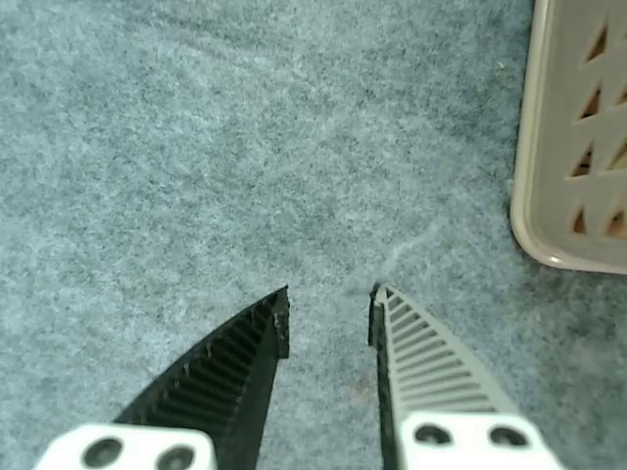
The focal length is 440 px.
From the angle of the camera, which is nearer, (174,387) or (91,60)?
(174,387)

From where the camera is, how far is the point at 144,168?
152 mm

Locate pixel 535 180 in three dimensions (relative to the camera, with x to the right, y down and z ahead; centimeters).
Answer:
(7.1, -1.7, 14.1)

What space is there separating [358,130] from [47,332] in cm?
12.7

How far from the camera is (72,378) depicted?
0.15 metres

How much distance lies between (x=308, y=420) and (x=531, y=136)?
0.12 meters

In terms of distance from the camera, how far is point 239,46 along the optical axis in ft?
0.49

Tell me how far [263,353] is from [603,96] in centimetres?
10.5

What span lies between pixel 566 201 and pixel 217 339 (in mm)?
100

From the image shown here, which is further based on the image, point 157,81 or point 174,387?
point 157,81

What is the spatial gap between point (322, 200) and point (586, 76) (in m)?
0.08

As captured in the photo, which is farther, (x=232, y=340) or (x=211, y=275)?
(x=211, y=275)

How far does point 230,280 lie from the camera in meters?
0.15

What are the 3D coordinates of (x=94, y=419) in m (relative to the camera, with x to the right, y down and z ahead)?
(-0.076, 0.064, 0.154)

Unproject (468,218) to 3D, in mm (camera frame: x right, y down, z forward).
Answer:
(53, -5, 149)

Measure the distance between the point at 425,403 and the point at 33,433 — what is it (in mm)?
145

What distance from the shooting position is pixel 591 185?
0.366 feet

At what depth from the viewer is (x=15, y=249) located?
15.4cm

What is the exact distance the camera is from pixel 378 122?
149 mm

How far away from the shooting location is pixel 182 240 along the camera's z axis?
0.499 ft

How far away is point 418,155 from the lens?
0.489 feet
